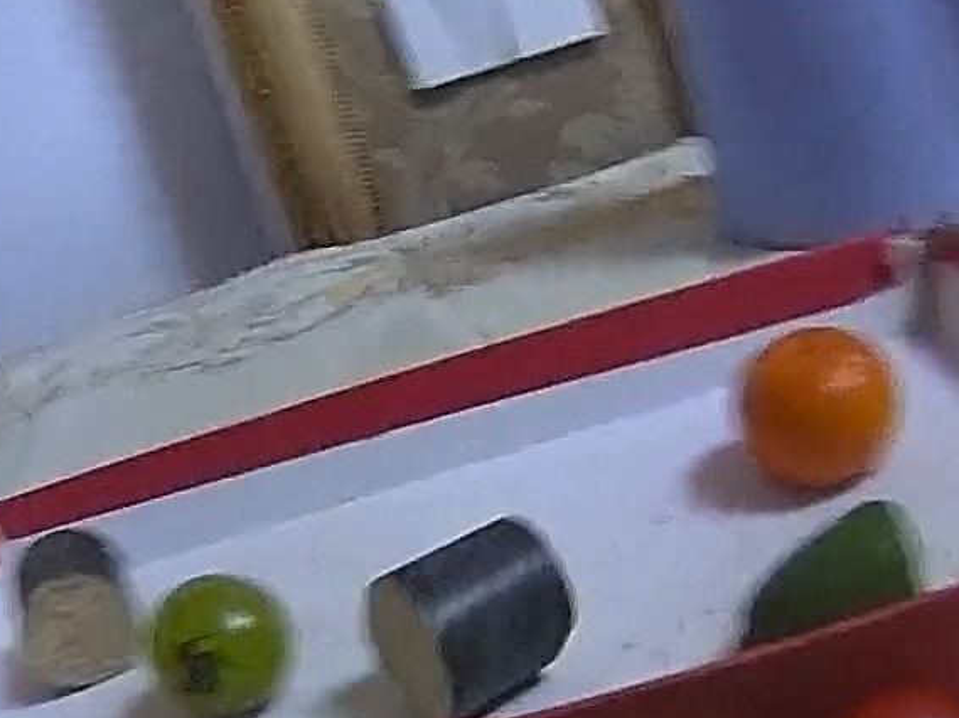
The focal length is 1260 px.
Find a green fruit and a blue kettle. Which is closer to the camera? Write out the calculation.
Green fruit: pixel (216, 639), depth ~ 28.0 cm
Blue kettle: pixel (853, 24), depth ~ 42.9 cm
Compare the depths: 28.0 < 42.9
Closer to the camera: green fruit
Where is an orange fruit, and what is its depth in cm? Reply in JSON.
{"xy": [816, 405], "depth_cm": 28.9}
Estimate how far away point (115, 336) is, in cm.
71.4
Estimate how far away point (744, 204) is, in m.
0.502
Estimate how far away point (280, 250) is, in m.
1.023
